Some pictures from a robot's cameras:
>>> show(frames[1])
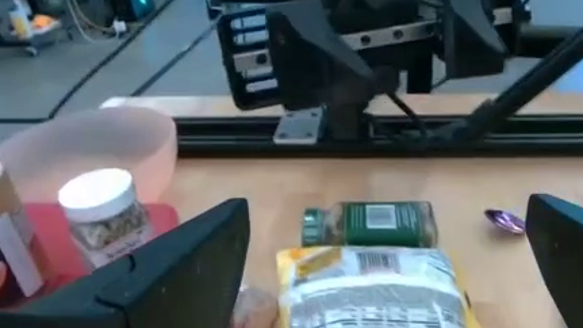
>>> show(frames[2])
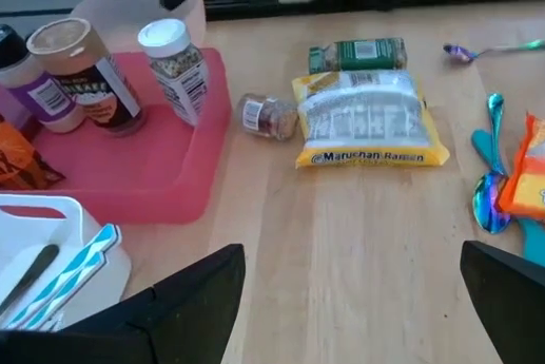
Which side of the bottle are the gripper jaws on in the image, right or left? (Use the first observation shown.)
left

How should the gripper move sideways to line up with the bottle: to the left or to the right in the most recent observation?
left

